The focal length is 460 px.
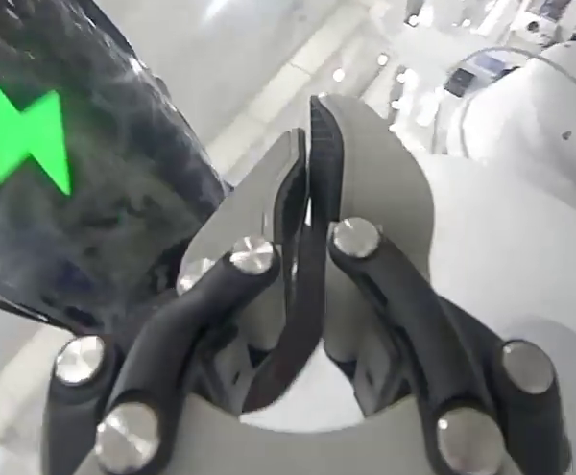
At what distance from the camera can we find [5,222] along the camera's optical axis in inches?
8.21

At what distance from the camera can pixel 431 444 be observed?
0.222 feet

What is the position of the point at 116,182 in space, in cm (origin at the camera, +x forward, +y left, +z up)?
(22.5, 8.1, 2.6)

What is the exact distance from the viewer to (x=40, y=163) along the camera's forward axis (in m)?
0.21

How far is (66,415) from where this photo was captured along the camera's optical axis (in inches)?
2.95

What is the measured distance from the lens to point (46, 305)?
22.4 centimetres

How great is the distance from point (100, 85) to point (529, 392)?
21.9cm

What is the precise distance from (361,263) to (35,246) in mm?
181

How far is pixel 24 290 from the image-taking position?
219 mm

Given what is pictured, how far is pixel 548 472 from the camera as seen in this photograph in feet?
0.23

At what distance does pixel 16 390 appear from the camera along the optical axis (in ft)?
11.99

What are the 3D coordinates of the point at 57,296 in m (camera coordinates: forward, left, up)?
(0.224, 0.105, -0.028)

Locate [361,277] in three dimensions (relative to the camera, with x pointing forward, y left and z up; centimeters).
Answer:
(8.6, -1.4, -0.7)

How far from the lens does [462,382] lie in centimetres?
7.2
